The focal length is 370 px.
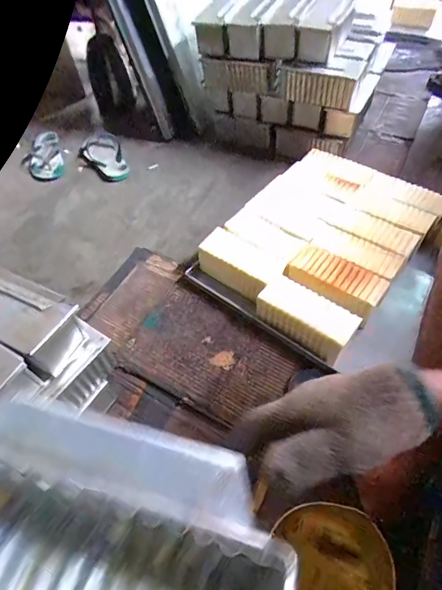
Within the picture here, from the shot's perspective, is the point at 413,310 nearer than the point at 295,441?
No

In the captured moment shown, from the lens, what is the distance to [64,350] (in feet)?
1.904

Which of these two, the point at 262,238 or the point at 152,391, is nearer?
the point at 152,391

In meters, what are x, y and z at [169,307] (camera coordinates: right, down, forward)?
(-0.115, 0.028, 0.837)

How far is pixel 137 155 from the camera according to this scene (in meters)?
1.249

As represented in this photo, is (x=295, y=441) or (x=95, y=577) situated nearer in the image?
(x=95, y=577)

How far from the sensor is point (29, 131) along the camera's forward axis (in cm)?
135.3

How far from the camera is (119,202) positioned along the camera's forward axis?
1119 mm

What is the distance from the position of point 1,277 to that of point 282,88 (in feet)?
2.939

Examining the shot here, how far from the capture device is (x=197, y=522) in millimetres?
187

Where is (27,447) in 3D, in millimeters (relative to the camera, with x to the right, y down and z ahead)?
(-102, 80, 195)

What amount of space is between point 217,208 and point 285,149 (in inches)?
12.96

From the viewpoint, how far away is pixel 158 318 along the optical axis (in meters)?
0.826

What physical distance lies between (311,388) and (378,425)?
65mm

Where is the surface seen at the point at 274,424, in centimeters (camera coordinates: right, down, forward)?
(4.6, 11.1, 31.8)

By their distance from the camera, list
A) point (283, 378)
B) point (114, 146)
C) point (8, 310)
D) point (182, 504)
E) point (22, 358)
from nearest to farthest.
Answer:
point (182, 504)
point (22, 358)
point (8, 310)
point (283, 378)
point (114, 146)

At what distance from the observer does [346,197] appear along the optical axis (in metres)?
0.932

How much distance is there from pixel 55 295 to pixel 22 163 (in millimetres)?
942

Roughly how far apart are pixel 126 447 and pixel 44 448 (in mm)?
43

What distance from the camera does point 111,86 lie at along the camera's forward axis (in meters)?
1.496

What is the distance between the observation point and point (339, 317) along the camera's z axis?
733 mm

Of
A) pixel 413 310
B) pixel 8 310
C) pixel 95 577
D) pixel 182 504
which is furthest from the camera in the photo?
pixel 413 310

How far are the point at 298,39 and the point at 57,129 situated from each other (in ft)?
2.923
